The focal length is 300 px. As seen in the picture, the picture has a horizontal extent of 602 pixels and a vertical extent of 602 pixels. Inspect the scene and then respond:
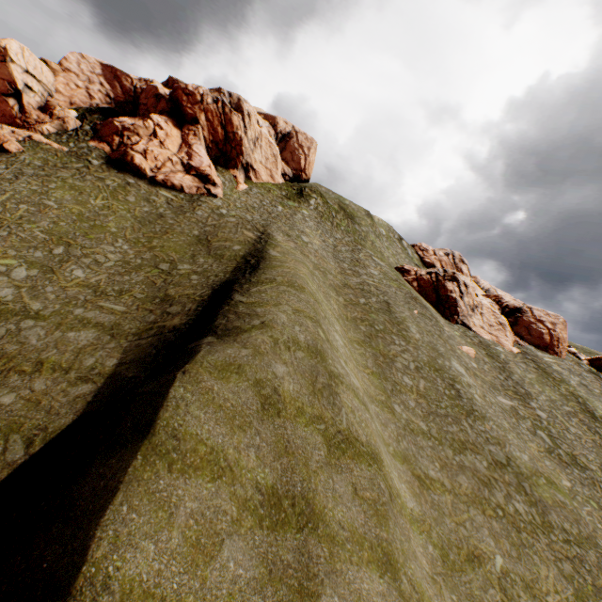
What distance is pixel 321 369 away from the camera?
1500 cm

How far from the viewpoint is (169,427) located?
9547 mm

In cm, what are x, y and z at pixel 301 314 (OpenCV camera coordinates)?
(3, 82, 1806)

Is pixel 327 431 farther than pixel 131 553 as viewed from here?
Yes

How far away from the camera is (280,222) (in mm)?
38125

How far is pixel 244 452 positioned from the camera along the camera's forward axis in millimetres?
10234

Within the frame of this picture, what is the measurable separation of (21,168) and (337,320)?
3108 centimetres

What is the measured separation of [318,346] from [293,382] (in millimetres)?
3221

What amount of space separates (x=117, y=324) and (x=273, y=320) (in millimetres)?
9748

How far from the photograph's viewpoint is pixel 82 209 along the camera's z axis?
2633 cm

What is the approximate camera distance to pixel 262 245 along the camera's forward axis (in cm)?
2927

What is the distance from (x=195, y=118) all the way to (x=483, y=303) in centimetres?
4729

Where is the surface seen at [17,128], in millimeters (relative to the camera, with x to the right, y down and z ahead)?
(-31328, -19067, 33250)

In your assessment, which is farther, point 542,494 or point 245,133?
point 245,133

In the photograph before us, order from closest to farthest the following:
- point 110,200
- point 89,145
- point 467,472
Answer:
point 467,472 → point 110,200 → point 89,145

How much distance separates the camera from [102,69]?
40.9m

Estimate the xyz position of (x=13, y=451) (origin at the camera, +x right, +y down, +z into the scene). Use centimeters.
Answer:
(-1077, 566, 1128)

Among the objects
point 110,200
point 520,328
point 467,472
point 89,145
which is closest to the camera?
point 467,472

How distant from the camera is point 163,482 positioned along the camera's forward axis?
849 cm

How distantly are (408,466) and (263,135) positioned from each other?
48772 millimetres

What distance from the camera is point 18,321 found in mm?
16719

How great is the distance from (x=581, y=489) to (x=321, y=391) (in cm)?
2189

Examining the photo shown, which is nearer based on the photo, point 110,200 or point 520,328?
point 110,200
